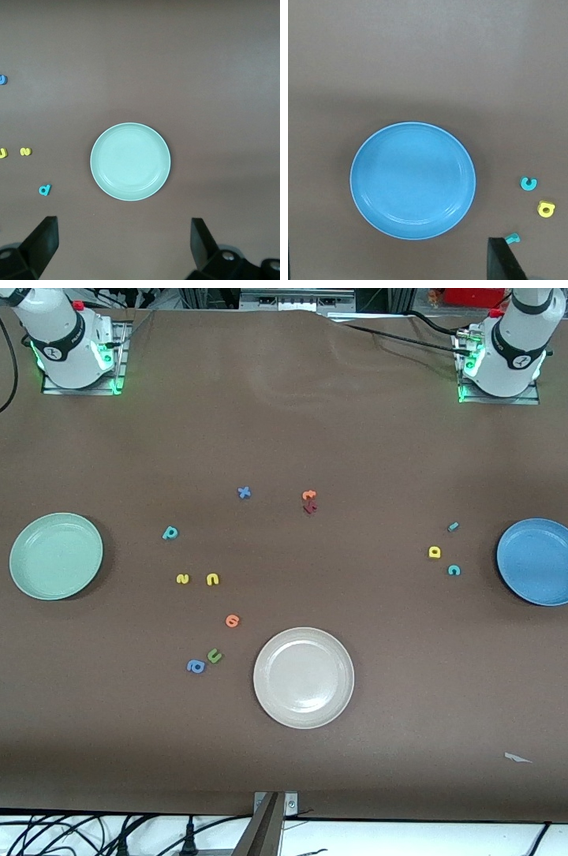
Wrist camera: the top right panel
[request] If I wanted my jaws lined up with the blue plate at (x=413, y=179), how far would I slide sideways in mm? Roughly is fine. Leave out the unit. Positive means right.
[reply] +14
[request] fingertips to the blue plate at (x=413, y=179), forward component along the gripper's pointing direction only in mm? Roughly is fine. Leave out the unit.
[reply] 381
